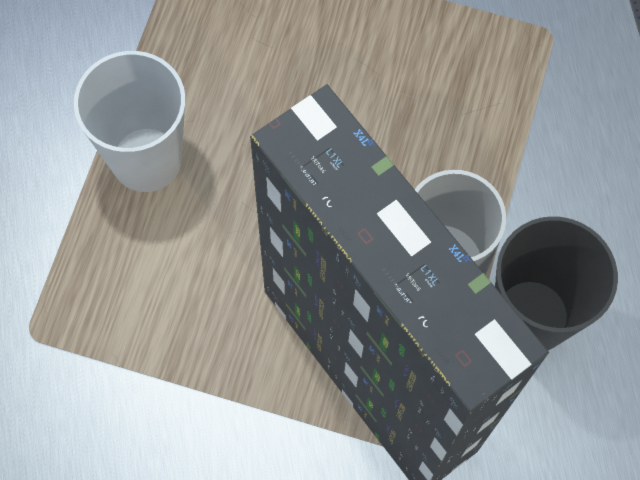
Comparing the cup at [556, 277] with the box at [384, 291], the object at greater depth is the cup.
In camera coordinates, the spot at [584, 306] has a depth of 96.0 centimetres.
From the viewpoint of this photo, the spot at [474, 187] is 93.6 centimetres away.
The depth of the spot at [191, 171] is 104.0 centimetres.
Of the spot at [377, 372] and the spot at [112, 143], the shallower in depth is the spot at [377, 372].
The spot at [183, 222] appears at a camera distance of 102.6 centimetres.
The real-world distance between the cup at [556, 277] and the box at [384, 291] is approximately 32.9 centimetres.
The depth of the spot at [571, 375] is 99.1 centimetres.
